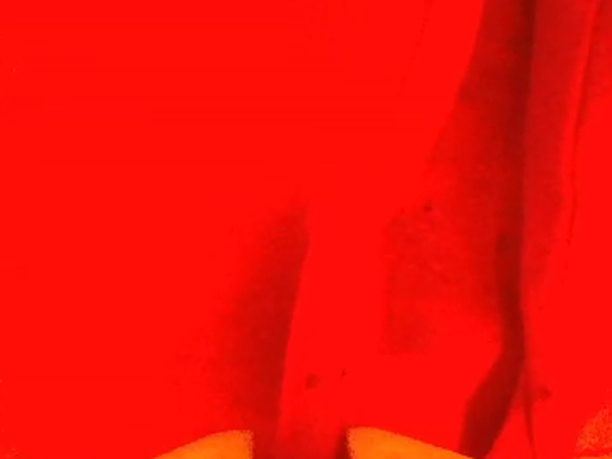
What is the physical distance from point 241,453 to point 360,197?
1.62 inches

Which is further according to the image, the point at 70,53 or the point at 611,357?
the point at 611,357

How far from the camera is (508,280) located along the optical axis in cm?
10.9

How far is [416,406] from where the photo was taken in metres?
0.11

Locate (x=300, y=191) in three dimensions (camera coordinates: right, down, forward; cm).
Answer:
(-0.1, -0.6, 10.1)

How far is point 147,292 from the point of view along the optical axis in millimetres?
104

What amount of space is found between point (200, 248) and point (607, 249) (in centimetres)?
6.7

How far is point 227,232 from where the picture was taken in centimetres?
10.2

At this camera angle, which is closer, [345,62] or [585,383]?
[345,62]

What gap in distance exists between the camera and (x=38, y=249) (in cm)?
10.0

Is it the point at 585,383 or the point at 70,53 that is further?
the point at 585,383

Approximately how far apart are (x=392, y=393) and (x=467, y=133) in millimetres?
43

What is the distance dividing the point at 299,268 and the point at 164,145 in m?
0.03

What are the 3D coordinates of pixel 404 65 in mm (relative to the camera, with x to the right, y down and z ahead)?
(14, -24, 96)

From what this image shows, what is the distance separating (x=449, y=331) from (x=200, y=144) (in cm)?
5.0

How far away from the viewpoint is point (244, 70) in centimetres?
9.4

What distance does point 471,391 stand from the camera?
0.368ft

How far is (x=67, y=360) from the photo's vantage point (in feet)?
0.35

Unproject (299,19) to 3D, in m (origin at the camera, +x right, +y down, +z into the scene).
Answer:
(-0.001, -0.029, 0.092)

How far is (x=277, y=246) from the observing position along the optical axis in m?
0.10
